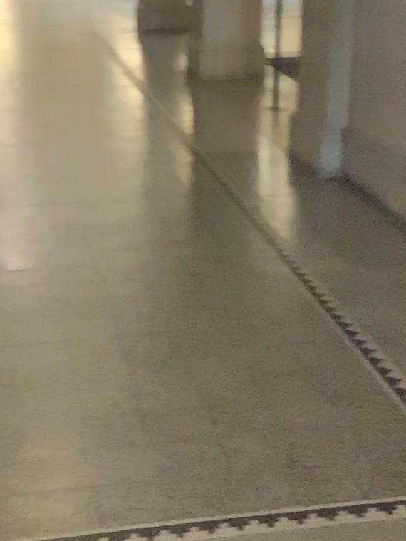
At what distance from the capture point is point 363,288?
13.6 feet

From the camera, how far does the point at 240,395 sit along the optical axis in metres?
3.25

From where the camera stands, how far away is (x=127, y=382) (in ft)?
10.9

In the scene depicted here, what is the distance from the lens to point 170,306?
3.95m

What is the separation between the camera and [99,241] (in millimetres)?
4689

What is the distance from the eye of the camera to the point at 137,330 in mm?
3733

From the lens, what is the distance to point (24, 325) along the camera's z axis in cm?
377
